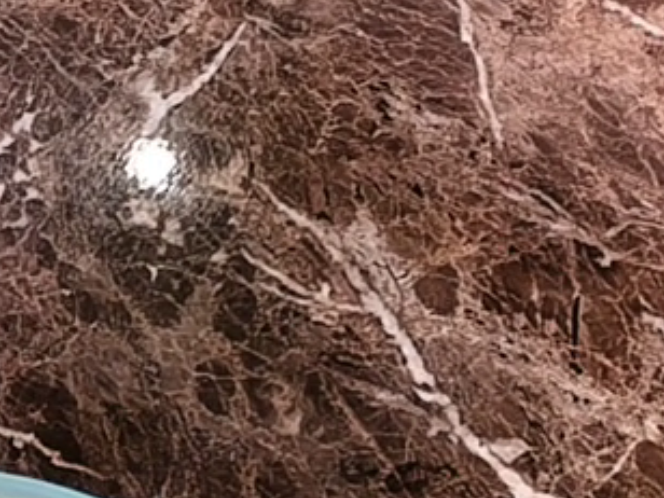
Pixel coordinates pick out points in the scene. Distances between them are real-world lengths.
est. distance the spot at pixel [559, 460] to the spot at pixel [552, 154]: 106mm.
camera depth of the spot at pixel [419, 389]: 246mm.
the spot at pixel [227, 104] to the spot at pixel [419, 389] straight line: 124mm.
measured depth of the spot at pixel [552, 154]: 255mm.
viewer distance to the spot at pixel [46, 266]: 267mm.
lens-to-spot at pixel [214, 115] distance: 270mm.
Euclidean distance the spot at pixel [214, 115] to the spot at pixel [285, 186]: 39mm.
